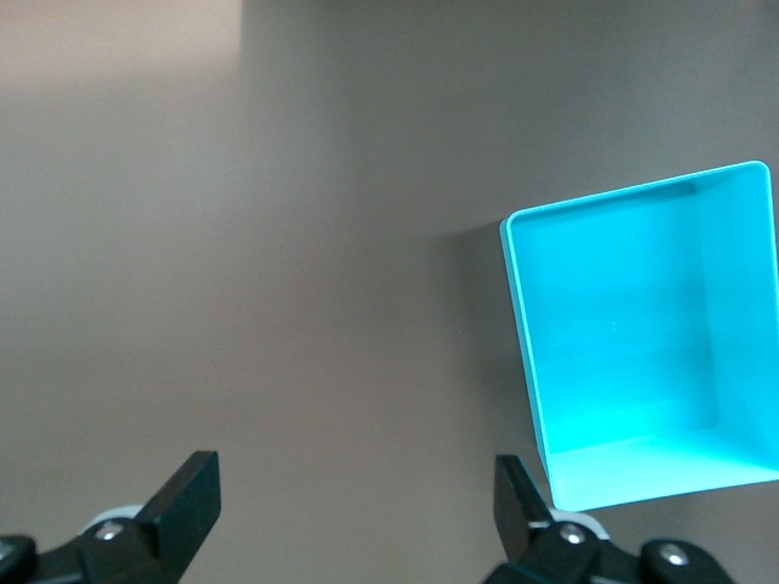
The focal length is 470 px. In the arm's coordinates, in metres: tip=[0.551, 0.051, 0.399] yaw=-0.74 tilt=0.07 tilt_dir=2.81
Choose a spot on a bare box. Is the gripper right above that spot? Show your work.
Bare box: pixel (522, 318)
Going straight down, the gripper lands at: (402, 295)
Offset right in the picture ≈ 0.129 m
Offset up in the picture ≈ -0.015 m
Picture right, in the arm's axes = (cos(yaw), sin(yaw)) = (cos(-0.74), sin(-0.74)) = (0.738, -0.674)
Picture up, in the arm's axes = (-sin(yaw), cos(yaw)) = (0.674, 0.738)
Move = offset right × picture right + offset up × picture up = 0.129 × (0.738, -0.674) + (-0.015) × (0.674, 0.738) = (0.085, -0.098) m
Goal = tip + move = (0.551, 0.051) + (0.085, -0.098) = (0.636, -0.047) m
Distance to move = √(0.085² + (-0.098)²) = 0.130 m
Lined up (within 0.02 m)? 0.130 ≥ 0.02, so no
